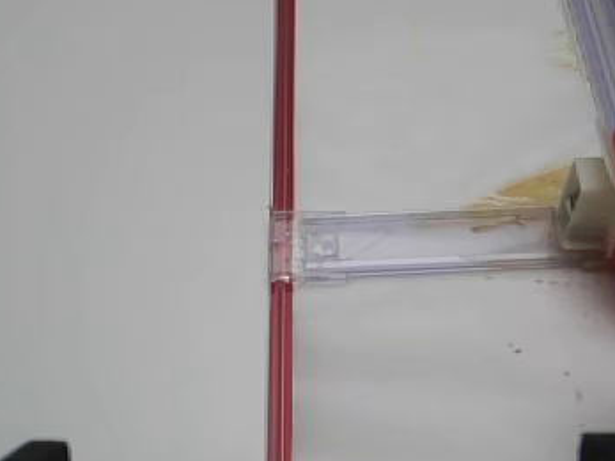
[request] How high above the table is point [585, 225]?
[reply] It's 0.022 m up.
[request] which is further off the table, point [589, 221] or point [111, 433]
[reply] It's point [589, 221].
